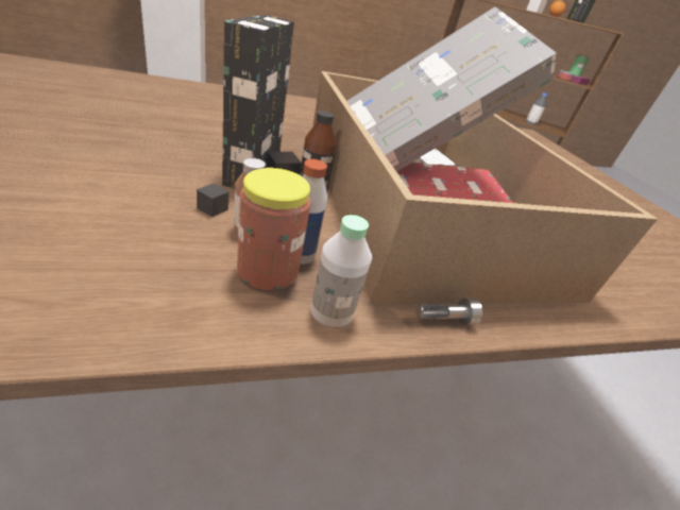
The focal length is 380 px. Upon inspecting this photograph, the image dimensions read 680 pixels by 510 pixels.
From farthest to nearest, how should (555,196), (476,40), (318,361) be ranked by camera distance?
(555,196) → (476,40) → (318,361)

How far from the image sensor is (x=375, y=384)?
1468 millimetres

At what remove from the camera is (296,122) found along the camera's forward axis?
1081 mm

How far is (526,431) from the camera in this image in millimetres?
1431

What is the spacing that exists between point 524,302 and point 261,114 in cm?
54.4

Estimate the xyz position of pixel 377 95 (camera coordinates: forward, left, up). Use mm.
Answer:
(693, -69, 294)

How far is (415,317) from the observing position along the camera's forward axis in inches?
20.93

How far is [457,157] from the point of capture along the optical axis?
3.347 feet

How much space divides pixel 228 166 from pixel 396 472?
1.083 meters

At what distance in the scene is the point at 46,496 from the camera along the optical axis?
989 millimetres

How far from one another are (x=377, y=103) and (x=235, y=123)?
255 millimetres

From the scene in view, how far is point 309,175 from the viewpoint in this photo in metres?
0.500

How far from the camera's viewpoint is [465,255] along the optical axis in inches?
20.18

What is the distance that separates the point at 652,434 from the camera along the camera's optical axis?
1.541 meters

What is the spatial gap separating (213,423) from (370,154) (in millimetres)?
1067

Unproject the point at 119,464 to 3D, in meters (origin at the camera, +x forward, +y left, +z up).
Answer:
(1.080, 0.631, -0.601)

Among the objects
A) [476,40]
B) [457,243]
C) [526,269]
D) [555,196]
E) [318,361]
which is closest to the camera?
[318,361]

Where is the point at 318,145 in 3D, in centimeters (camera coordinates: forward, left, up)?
(67.7, 3.9, 19.7)

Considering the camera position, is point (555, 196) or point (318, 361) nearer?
point (318, 361)

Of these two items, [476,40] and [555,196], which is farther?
[555,196]

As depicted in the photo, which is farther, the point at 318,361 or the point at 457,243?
the point at 457,243

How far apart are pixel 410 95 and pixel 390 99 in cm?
3.7

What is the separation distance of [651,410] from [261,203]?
2.022 metres
